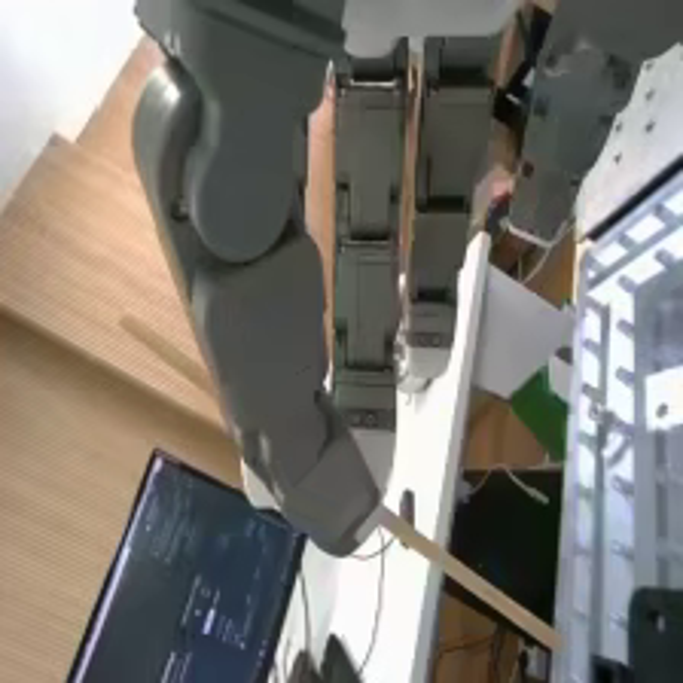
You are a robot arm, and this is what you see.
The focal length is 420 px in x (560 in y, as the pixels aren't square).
Depth difference? the surface at (416, 437) vs. the surface at (663, 269). I need it in cm.
43 cm
What's the spatial distance between the surface at (102, 394) and the surface at (522, 474)? I need it in cm.
244 cm
How far from the camera would you say the surface at (586, 437) is? I need it in cm.
25 cm
I want to know how far the surface at (71, 519) is from the surface at (586, 437). I need it in cm.
267 cm
At what distance from the camera does the surface at (102, 394) appear? I need it in cm.
245 cm
Estimate depth: the surface at (71, 519). I need it in cm.
225 cm
distance from the surface at (501, 443) to the surface at (663, 269)? I need it in cm.
162 cm
I want to know how far the surface at (501, 443) is from the camera. I need it in cm.
175 cm
